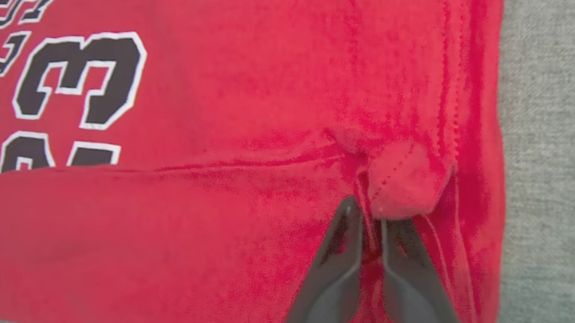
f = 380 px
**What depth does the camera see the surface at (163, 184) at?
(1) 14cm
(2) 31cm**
(1)

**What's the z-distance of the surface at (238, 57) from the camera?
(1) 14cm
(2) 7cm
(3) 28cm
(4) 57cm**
(1)

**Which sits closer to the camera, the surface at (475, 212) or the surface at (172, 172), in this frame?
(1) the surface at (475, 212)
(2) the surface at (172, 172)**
(1)

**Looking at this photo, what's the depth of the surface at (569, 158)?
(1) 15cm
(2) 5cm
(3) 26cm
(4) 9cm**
(4)

